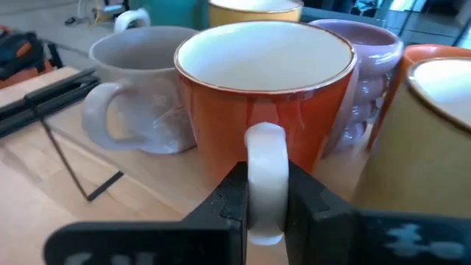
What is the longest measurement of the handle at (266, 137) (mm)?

48 millimetres

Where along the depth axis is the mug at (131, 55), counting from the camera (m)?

0.227 metres

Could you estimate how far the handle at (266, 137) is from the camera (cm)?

9.2 centimetres

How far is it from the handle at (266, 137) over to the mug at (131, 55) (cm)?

19.0 centimetres

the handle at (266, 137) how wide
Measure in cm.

1.3 centimetres

